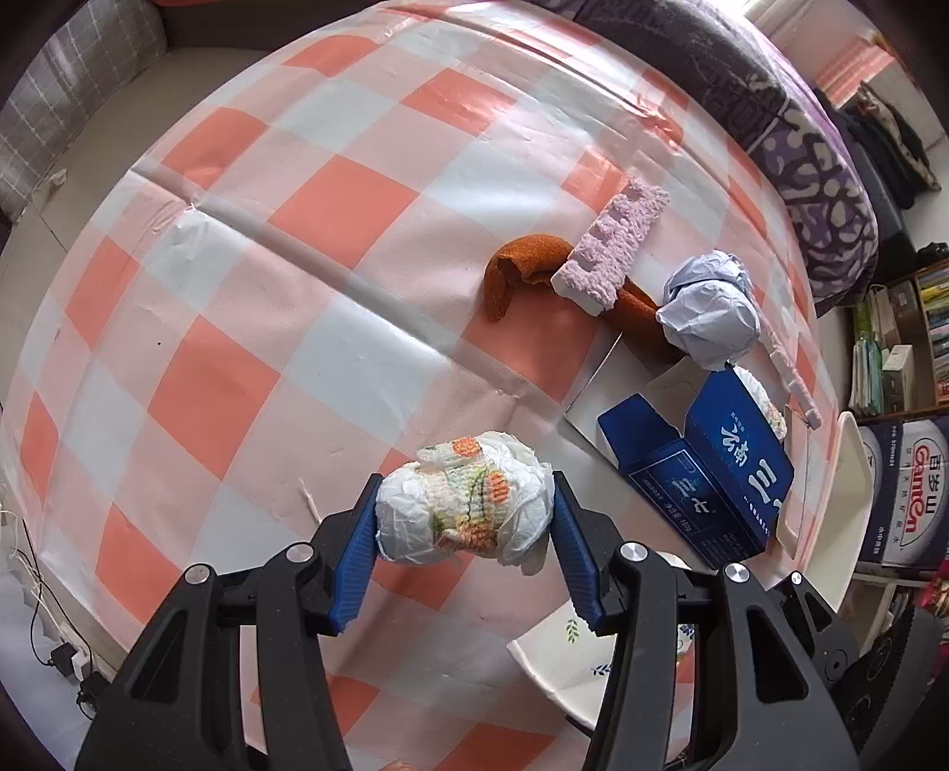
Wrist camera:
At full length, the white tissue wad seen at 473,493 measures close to 5.0 centimetres.
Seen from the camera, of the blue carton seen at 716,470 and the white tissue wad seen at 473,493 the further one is the blue carton.
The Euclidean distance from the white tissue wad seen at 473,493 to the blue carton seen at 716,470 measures 12.1 centimetres.
